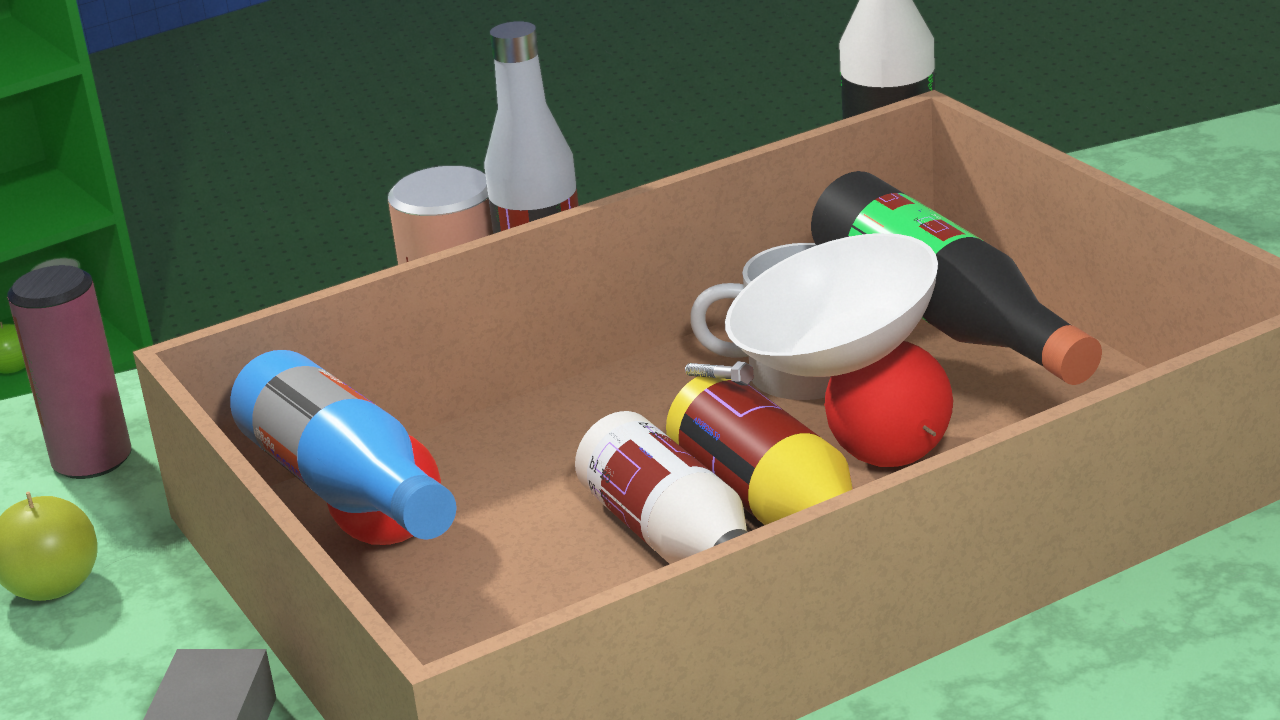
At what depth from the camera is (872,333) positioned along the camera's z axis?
1.25 m

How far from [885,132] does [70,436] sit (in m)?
0.59

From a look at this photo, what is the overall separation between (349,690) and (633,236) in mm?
451

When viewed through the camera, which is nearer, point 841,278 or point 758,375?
point 841,278

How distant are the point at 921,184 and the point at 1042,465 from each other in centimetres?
44.3

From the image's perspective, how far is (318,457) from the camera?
1204 millimetres

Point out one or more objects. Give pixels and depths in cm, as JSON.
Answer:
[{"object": "bottle", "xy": [756, 448], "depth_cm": 128.1}, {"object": "can", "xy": [70, 371], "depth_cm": 139.4}]

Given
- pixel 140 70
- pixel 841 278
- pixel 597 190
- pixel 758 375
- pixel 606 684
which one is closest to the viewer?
pixel 606 684

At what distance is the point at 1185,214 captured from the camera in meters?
1.37

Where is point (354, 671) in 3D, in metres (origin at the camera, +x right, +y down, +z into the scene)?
(-0.144, 0.157, 1.106)

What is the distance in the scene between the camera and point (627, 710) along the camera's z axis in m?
1.10

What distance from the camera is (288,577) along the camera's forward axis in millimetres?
1165

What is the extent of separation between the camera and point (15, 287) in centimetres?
138.7

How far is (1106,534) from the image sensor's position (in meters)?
1.23

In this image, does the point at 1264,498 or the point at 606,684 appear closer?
the point at 606,684

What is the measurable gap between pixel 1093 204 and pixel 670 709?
1.668ft

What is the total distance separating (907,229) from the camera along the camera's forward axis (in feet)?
4.43

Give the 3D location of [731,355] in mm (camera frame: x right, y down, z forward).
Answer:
(61, -3, 1464)
